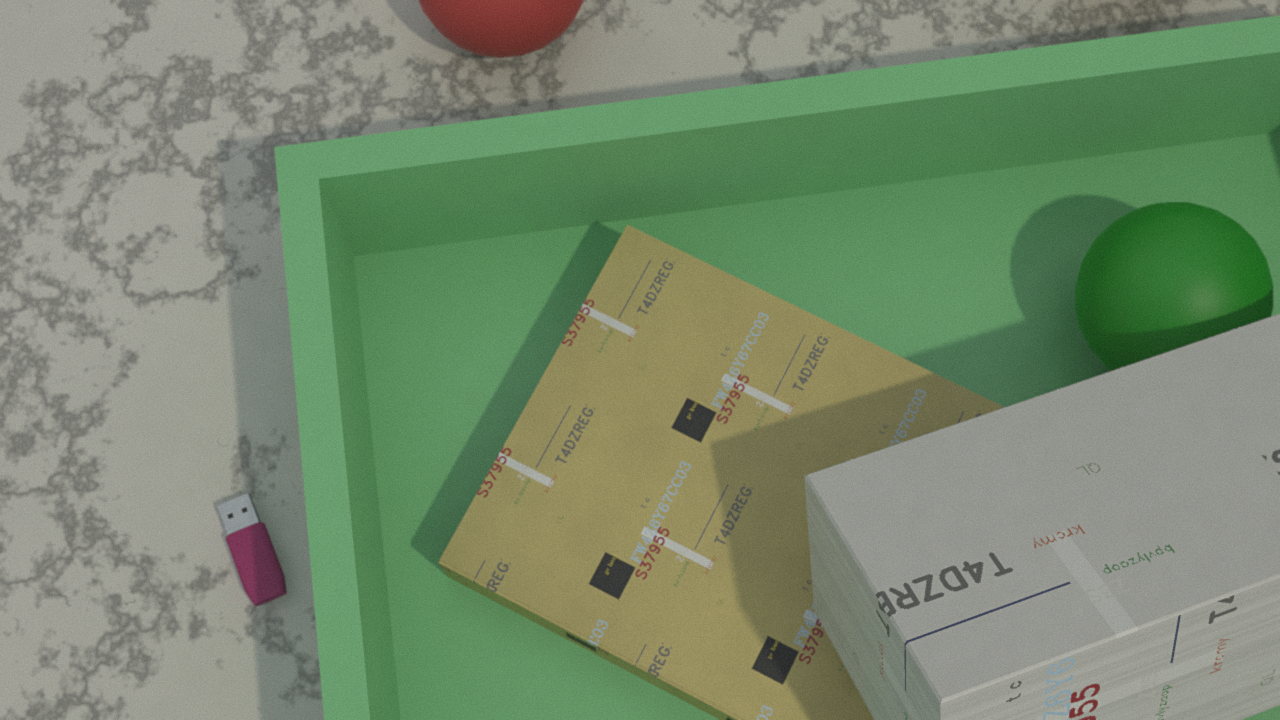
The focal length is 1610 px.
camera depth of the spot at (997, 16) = 64.3 cm
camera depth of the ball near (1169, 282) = 53.9 cm
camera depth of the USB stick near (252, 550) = 57.0 cm
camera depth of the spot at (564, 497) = 55.2 cm
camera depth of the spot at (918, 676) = 44.2 cm
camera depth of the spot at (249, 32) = 63.9 cm
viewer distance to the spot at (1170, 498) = 47.1 cm
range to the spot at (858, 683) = 51.2 cm
